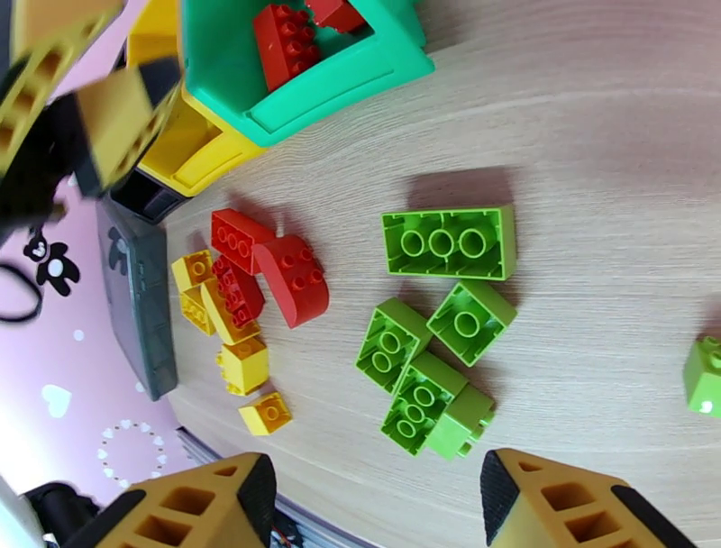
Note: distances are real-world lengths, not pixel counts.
Please determine how far apart the spot at [508, 372] and the spot at [566, 450] are. Tell me briefly.
~6.2 cm
How far off is the spot at [508, 372] from whoever took this picture? Tell me briefly.
19.4 cm.
Depth of the spot at [540, 391] from the viewer? Tell me briefly.
18.5 cm or so.
Depth estimate for the spot at [334, 131], please. Tell me briefly.
Somewhere near 22.1 cm.
